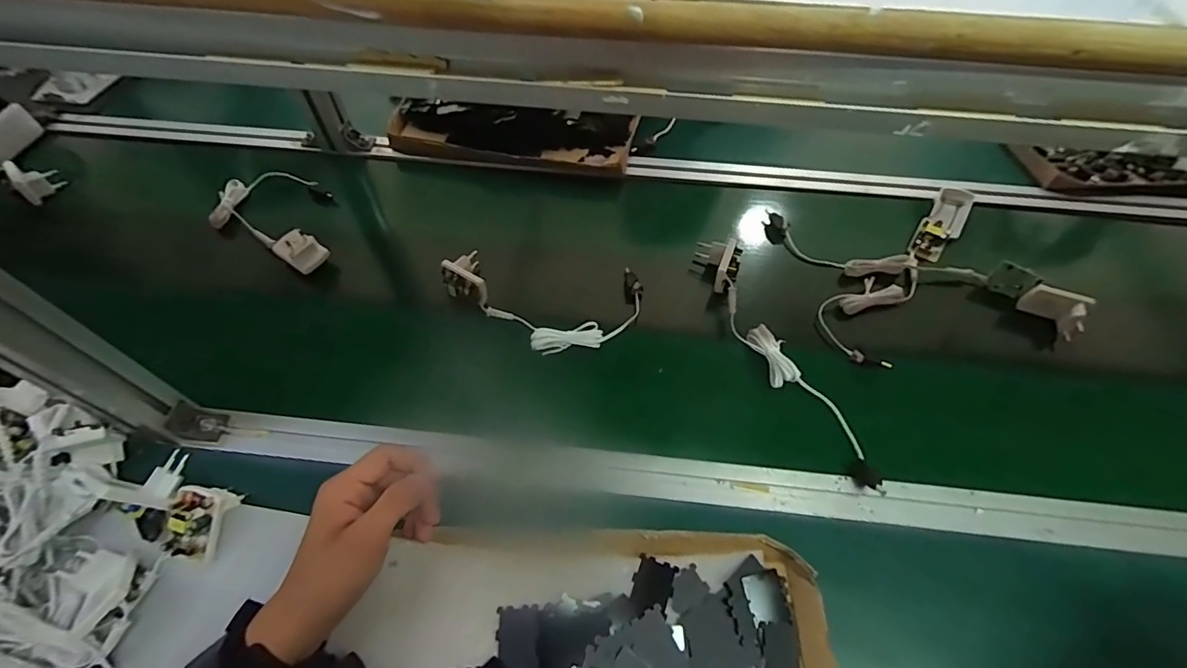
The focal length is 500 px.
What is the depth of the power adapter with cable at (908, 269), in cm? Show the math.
Edge pixels: (825, 338), (975, 197)
Real span: about 24.5 cm
Span in pixels = sqrt((975 - 825)^2 + (338 - 197)^2) = 206 px
Depth = focal length * real span / span in pixels = 500 * 24.5 / 206 = 59.5 cm
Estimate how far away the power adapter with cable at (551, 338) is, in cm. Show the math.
Edge pixels: (446, 286), (641, 309)
Real span: about 22.2 cm
Span in pixels = sqrt((641 - 446)^2 + (309 - 286)^2) = 196 px
Depth = focal length * real span / span in pixels = 500 * 22.2 / 196 = 56.6 cm
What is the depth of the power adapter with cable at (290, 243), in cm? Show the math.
Edge pixels: (218, 194), (330, 252)
Real span: about 16.0 cm
Span in pixels = sqrt((330 - 218)^2 + (252 - 194)^2) = 126 px
Depth = focal length * real span / span in pixels = 500 * 16.0 / 126 = 63.5 cm
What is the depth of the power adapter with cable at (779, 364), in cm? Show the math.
Edge pixels: (710, 241), (859, 484)
Real span: about 30.2 cm
Span in pixels = sqrt((859 - 710)^2 + (484 - 241)^2) = 285 px
Depth = focal length * real span / span in pixels = 500 * 30.2 / 285 = 53.0 cm
